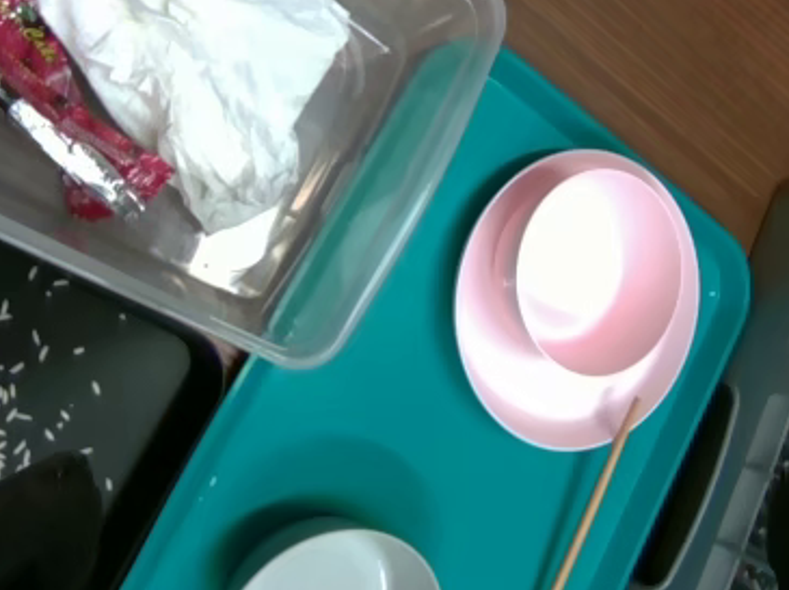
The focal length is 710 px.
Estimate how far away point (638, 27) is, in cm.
47.0
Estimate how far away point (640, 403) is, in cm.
46.7
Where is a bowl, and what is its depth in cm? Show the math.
Pixel: (331, 575)
Endpoints: (238, 573), (433, 573)
Span in the image = 433 − 238 = 195 px
Physical span ≈ 10.2 cm
Depth = focal length × physical span / span in the image = 710 × 10.2 / 195 = 37.1 cm
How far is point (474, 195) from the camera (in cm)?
42.1
